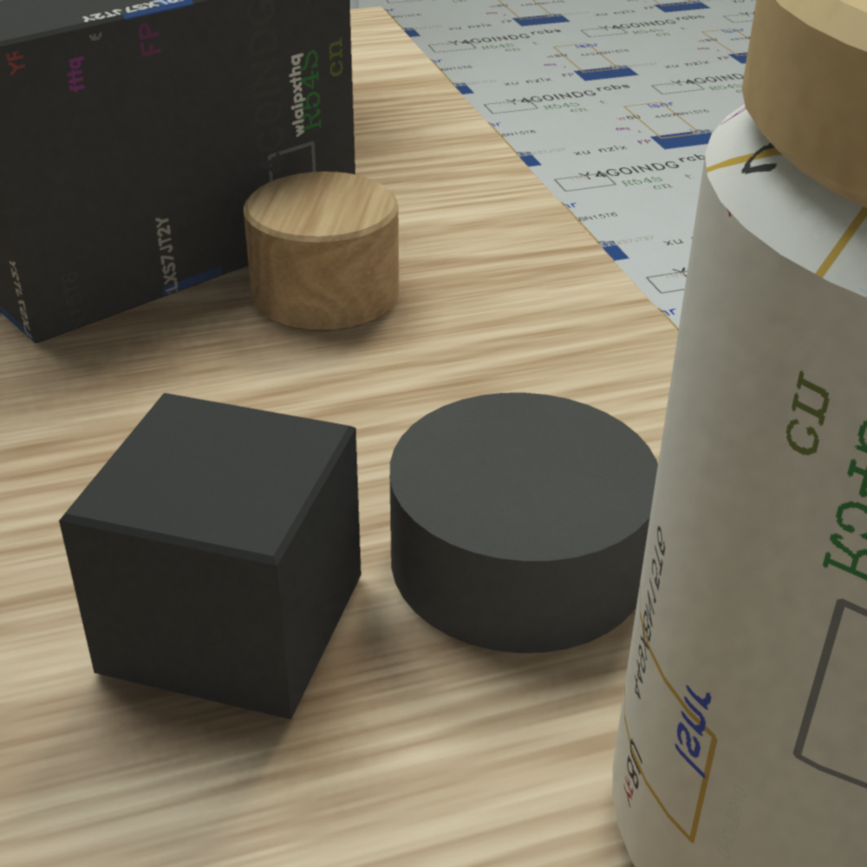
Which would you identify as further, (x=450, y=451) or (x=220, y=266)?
(x=220, y=266)

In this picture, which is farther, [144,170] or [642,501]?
[144,170]

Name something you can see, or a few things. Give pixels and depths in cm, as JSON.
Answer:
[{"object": "cube", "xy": [218, 551], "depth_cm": 17.4}, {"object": "cylinder", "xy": [322, 250], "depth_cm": 27.4}]

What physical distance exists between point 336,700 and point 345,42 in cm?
17.5

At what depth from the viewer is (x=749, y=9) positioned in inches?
96.17

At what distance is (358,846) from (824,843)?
7.0 cm

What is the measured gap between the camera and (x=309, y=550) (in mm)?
186

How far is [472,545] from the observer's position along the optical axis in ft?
0.640

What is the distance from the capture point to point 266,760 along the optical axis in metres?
0.187

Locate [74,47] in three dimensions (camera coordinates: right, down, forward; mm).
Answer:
(-76, -82, 255)

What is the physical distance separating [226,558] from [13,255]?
12.7 cm

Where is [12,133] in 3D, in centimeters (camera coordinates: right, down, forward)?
(-8.9, -6.3, 25.4)

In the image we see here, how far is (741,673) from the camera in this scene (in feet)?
0.424

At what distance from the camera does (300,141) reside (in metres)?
0.305

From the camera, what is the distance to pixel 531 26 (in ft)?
7.701

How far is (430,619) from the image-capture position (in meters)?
0.209

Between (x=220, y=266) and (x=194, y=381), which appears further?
(x=220, y=266)

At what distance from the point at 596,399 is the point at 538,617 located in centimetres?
7.9
